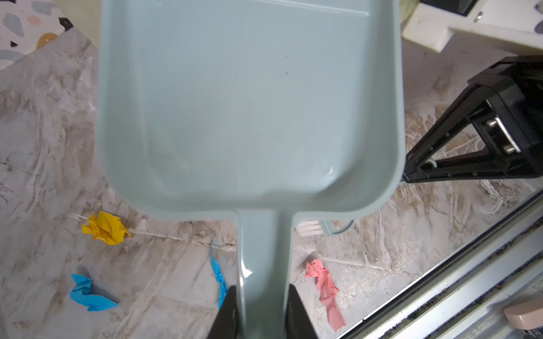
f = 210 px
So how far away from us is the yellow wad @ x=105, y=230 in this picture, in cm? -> 32.3 cm
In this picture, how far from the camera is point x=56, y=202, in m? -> 0.345 m
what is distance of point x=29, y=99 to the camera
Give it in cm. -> 39.5 cm
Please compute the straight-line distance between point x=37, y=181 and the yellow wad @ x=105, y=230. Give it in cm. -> 17.0 cm
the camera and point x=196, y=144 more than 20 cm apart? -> no
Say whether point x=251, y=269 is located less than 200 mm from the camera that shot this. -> yes
